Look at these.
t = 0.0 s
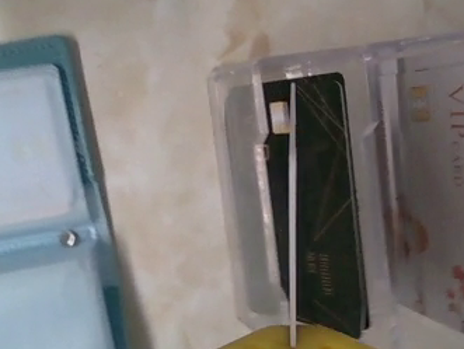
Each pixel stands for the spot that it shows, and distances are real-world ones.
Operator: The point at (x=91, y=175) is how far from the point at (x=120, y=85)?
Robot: 1.5 inches
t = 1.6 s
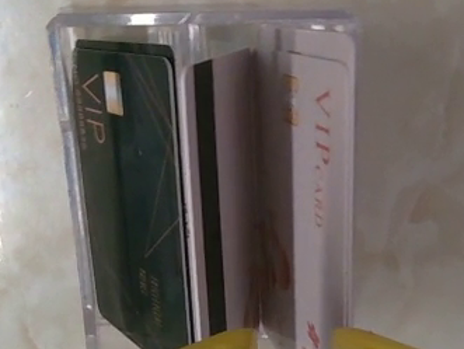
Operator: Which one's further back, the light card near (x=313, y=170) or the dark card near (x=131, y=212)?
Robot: the dark card
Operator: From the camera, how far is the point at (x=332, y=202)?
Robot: 4.4 inches
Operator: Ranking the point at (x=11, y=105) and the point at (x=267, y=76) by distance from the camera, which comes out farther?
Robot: the point at (x=11, y=105)
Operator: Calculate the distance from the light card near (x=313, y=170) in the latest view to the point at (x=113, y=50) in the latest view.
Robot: 2.4 inches
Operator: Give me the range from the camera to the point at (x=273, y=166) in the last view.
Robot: 5.5 inches
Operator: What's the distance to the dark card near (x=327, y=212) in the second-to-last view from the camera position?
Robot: 7.2 inches
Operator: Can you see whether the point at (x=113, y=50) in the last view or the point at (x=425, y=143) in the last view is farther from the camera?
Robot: the point at (x=425, y=143) in the last view
